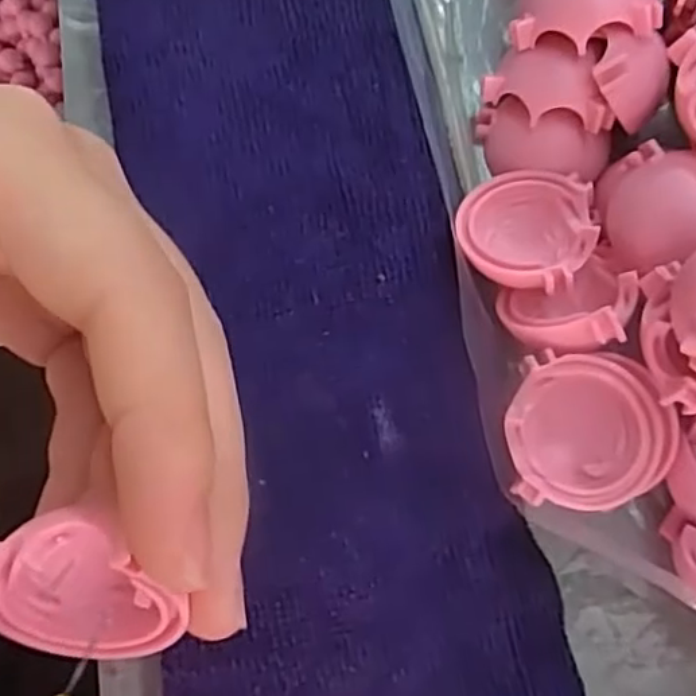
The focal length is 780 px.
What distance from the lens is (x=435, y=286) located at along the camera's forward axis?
17.5cm

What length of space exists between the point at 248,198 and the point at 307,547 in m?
0.078

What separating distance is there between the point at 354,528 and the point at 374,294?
0.050m

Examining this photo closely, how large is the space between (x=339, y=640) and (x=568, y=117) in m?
0.121

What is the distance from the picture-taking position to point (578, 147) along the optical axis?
0.173m

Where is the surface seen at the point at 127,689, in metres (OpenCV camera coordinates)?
(-0.047, 0.073, 0.176)

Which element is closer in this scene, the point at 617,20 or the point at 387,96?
the point at 617,20

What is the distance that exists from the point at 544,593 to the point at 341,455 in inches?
2.01

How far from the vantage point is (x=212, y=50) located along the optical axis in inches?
7.21

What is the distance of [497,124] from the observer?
0.179m

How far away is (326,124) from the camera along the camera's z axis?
0.596 ft

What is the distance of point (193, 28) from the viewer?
0.601 feet

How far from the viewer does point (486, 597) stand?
0.547ft

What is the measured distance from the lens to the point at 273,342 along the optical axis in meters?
0.177

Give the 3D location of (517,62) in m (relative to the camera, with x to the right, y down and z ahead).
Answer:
(0.038, -0.064, 0.169)

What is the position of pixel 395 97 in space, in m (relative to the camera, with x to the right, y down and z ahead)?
(0.011, -0.059, 0.181)

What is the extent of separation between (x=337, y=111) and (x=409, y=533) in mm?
97

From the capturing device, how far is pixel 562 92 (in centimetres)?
16.5

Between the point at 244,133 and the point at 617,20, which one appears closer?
the point at 617,20

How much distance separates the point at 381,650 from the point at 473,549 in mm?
27

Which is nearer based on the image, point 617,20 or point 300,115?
point 617,20
